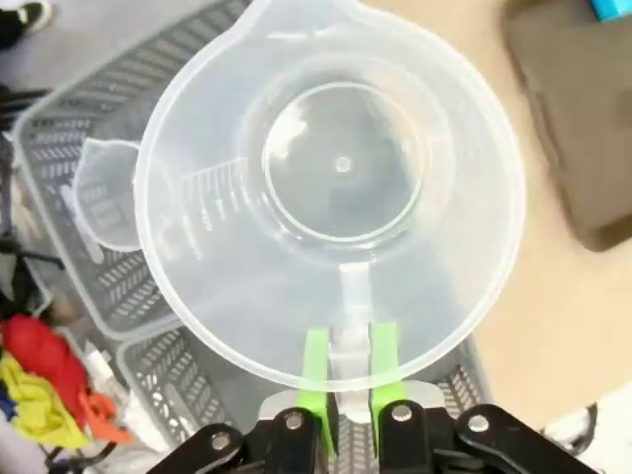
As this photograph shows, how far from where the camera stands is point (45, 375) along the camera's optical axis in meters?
1.36

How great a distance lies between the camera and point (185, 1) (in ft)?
4.29

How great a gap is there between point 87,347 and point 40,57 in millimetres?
1014

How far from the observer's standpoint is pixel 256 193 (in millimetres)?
190

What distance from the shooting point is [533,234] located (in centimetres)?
48.3

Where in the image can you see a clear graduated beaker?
[334,168]

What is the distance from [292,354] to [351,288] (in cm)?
5.2

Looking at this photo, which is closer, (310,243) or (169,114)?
(169,114)

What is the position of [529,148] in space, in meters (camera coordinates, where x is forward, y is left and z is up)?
(0.461, -0.223, 0.091)

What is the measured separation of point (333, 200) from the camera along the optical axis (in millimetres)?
204

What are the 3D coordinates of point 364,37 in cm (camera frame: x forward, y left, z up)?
(11.5, -1.3, 5.1)

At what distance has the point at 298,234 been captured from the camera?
0.678 ft

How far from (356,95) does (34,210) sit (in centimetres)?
159.9

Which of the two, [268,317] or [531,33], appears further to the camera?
[531,33]

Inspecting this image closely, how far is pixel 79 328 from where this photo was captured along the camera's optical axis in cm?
148.7

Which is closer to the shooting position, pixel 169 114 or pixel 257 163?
pixel 169 114

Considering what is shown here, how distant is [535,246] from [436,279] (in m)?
0.40

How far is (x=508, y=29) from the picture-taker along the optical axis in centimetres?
40.9
